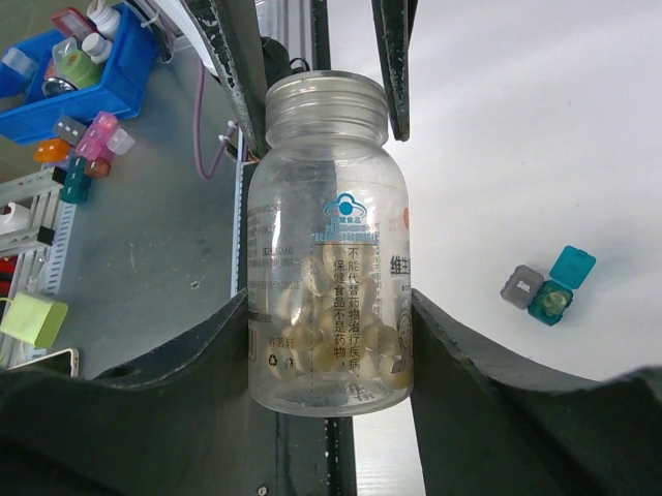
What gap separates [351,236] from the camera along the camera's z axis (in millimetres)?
110

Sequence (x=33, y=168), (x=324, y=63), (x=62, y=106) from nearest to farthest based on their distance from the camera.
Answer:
(x=324, y=63)
(x=62, y=106)
(x=33, y=168)

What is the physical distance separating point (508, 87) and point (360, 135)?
1.536ft

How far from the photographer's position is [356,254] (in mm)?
110

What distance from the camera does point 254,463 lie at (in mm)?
451

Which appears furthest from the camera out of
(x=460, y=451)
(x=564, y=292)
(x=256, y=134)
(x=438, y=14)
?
(x=438, y=14)

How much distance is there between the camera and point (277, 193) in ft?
0.376

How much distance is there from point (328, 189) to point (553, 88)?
19.25 inches

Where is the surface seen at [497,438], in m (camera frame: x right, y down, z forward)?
(0.025, 0.029, 0.062)

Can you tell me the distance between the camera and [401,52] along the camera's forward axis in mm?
114

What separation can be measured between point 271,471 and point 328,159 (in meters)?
0.430

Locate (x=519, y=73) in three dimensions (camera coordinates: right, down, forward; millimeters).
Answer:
(231, -222, 504)

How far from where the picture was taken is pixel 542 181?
0.449 metres

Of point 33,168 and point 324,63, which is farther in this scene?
point 33,168

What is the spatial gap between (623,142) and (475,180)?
0.156 metres

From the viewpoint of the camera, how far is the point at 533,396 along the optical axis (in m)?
0.051

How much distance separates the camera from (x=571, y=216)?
0.426m

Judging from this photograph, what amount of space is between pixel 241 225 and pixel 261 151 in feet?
1.467

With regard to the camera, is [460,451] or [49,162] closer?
[460,451]

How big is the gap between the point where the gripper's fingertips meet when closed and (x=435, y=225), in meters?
0.350

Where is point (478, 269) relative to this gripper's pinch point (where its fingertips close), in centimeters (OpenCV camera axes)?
(15.7, 0.4, 29.2)

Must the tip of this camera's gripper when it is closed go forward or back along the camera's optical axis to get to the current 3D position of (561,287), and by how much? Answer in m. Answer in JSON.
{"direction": "forward", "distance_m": 0.239}

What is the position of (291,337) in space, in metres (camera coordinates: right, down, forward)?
(-0.012, 0.023, 0.108)

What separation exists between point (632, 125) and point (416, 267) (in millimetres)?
280

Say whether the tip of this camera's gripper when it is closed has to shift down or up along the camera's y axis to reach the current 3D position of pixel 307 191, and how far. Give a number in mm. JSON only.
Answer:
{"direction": "up", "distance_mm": 33}

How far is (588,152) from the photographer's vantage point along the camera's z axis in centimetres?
44.2

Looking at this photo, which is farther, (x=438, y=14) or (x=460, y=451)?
(x=438, y=14)
